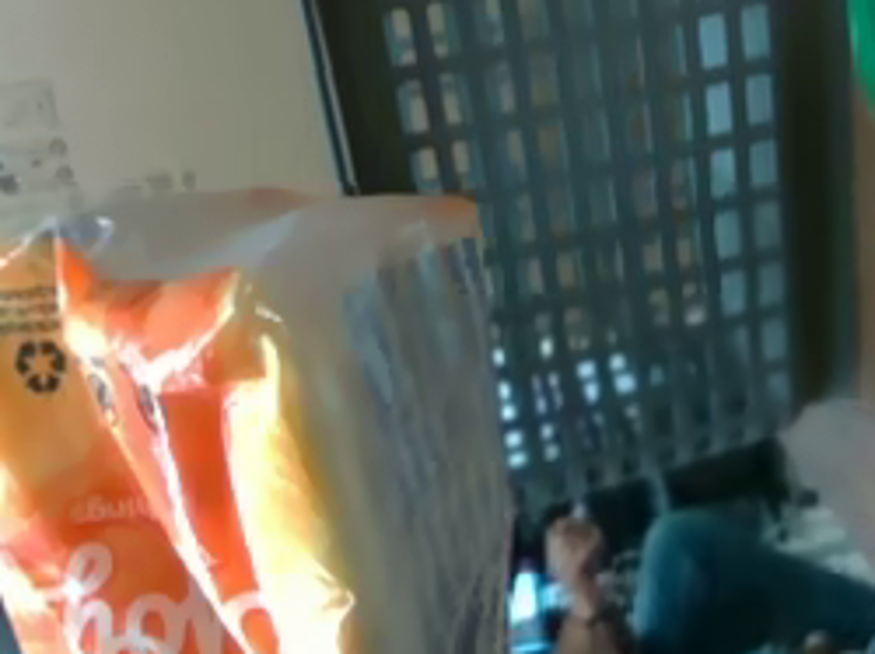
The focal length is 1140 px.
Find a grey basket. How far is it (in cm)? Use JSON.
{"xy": [575, 29], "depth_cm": 57.5}
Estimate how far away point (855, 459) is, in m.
0.69
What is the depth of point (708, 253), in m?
0.64
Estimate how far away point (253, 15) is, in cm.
98.6
